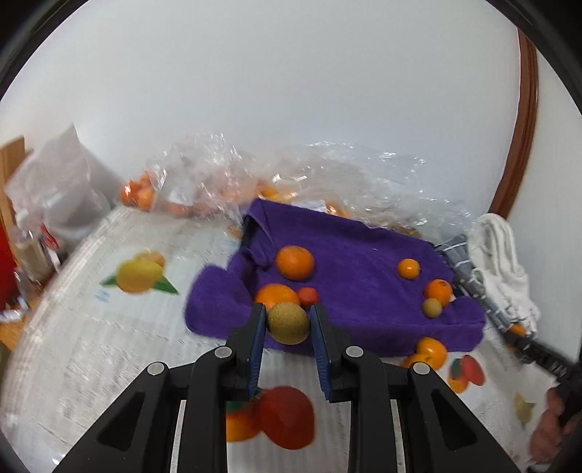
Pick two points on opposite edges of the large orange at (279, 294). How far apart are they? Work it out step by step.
True span ~ 3.5 cm
Endpoints: (254, 299), (295, 292)
Span in pixels = sqrt((295 - 254)**2 + (299 - 292)**2) = 42 px
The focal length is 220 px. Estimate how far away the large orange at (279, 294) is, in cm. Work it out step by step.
Depth = focal length * true span / span in pixels = 220 * 3.5 / 42 = 18.3 cm
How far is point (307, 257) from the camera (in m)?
0.241
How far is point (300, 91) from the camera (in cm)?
32.3
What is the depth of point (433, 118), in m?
0.351
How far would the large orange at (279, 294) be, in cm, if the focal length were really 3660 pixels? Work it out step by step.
Depth = focal length * true span / span in pixels = 3660 * 3.5 / 42 = 305.0 cm
